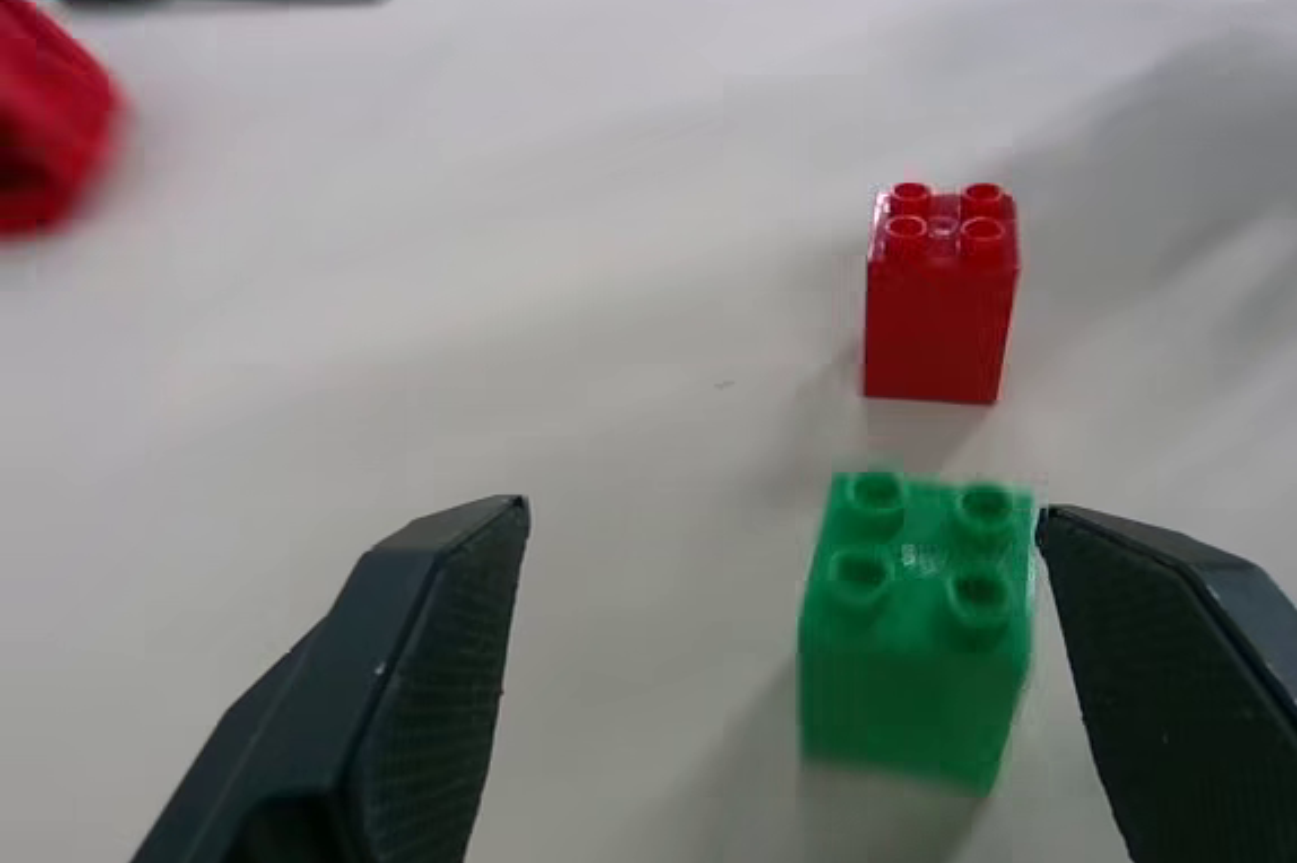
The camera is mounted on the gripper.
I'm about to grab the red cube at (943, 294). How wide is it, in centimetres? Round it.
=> 3
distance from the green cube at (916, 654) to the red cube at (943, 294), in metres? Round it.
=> 0.10
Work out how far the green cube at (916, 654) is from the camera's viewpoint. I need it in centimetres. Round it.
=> 12
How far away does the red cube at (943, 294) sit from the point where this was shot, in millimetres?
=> 190
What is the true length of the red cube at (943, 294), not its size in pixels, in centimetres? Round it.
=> 5
